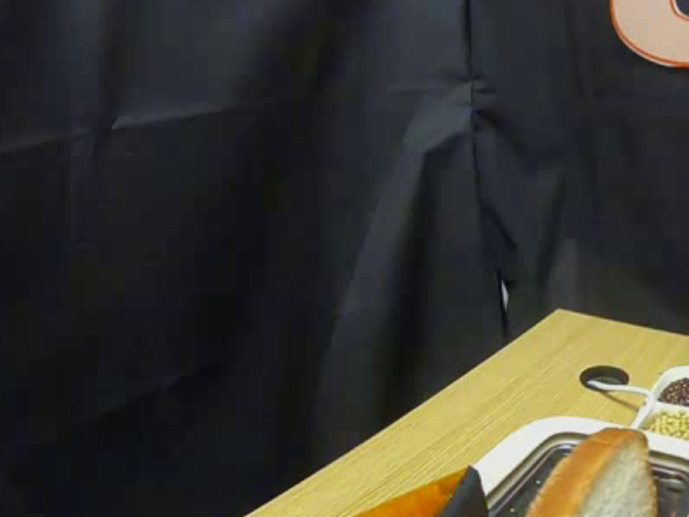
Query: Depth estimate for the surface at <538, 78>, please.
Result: Its depth is about 87.9 centimetres.
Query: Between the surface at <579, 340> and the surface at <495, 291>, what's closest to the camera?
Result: The surface at <579, 340>, it seems.
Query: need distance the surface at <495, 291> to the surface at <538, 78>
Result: They're about 45.2 centimetres apart.
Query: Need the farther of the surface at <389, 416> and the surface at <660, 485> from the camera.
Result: The surface at <389, 416> is the more distant one.
